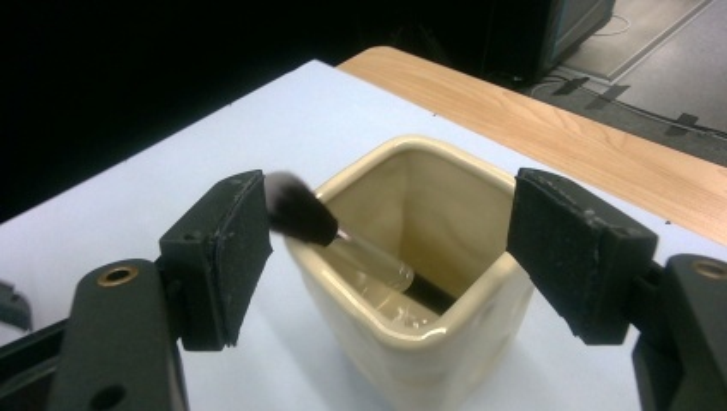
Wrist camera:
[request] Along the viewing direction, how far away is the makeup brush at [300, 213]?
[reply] 5.2in
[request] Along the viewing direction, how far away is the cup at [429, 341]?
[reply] 4.3in
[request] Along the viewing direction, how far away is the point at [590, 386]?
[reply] 7.4in
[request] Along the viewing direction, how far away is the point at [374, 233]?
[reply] 7.8in
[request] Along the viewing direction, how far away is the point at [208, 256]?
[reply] 2.7in
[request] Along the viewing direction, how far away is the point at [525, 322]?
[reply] 8.4in
